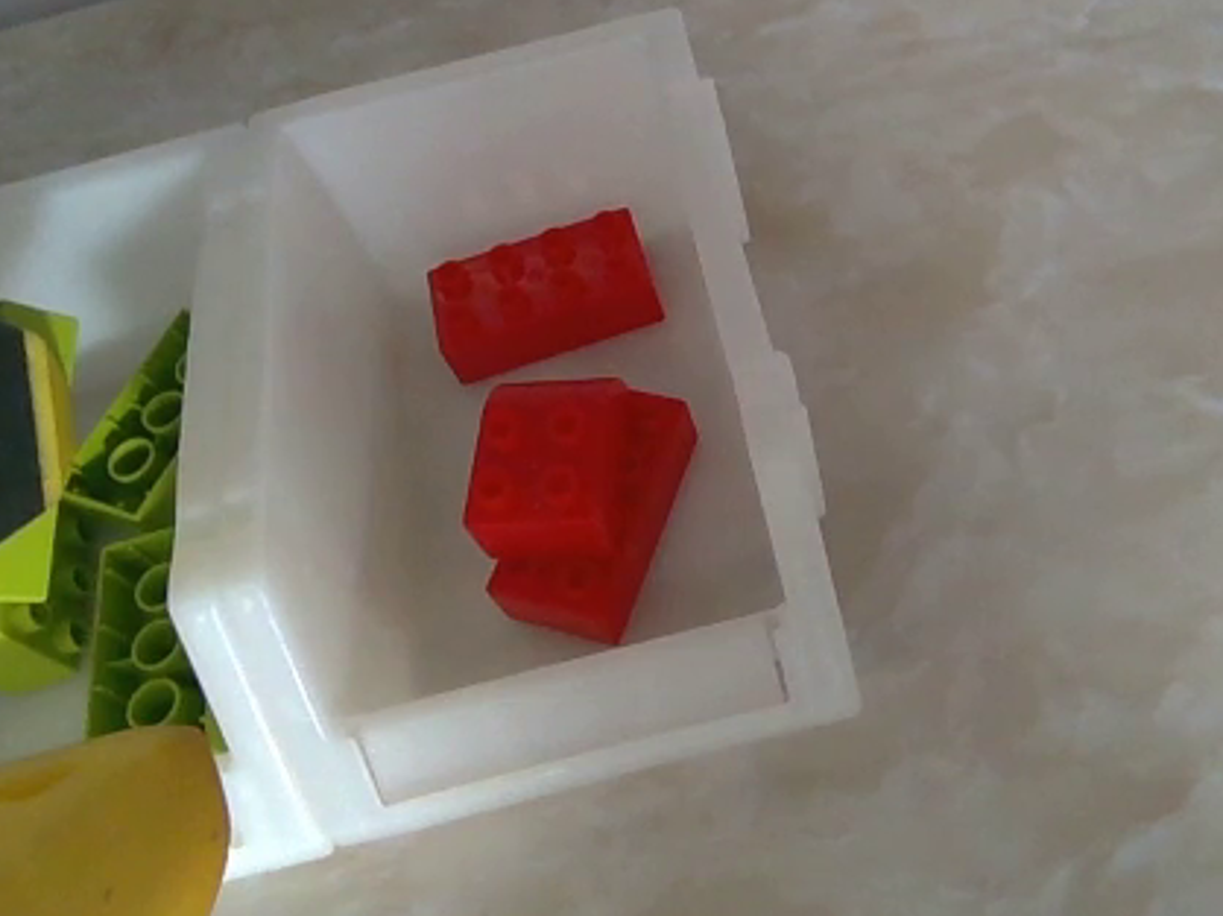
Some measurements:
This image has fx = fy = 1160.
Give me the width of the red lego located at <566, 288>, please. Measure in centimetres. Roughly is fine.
4 centimetres
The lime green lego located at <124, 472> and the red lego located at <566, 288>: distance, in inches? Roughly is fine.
5 inches
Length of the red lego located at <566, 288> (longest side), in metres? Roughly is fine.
0.06 metres
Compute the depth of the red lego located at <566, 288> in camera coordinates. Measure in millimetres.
334 millimetres
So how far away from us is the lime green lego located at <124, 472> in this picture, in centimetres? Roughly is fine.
32 centimetres
